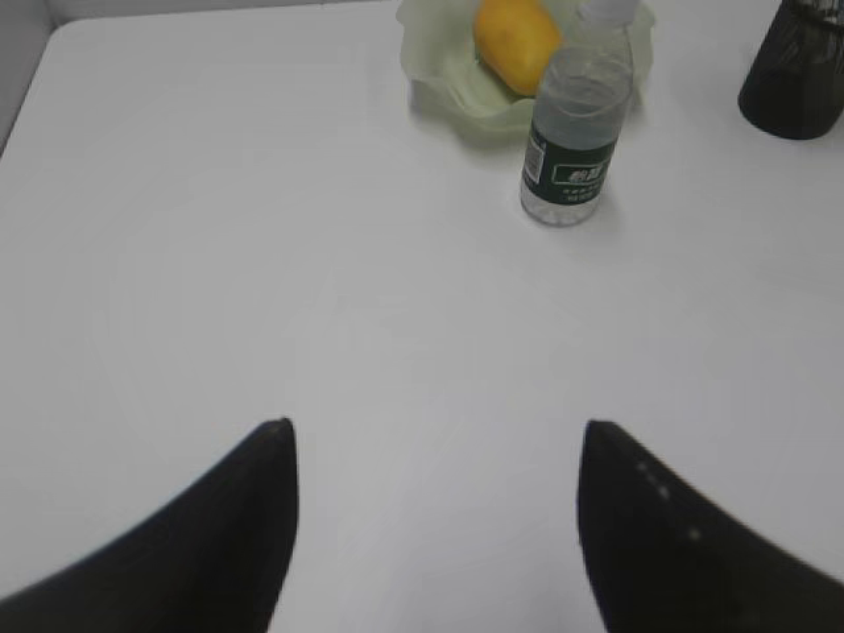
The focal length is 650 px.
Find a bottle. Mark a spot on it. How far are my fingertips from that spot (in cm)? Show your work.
Where the fingertips would meet: at (436, 485), depth ~ 12.0 cm
Bottle: at (587, 79), depth ~ 38.0 cm
Forward = object depth - fingertip depth = 38.0 - 12.0 = 26.0 cm
Right of the fingertips ~ 9.4 cm
Down from the fingertips ~ -16.0 cm
Distance = sqrt(forward**2 + right**2 + down**2) = sqrt(26.0**2 + 9.4**2 + (-16.0)**2) = 31.9 cm
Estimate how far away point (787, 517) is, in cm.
35.1
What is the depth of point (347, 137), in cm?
52.8
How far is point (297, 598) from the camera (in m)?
0.330
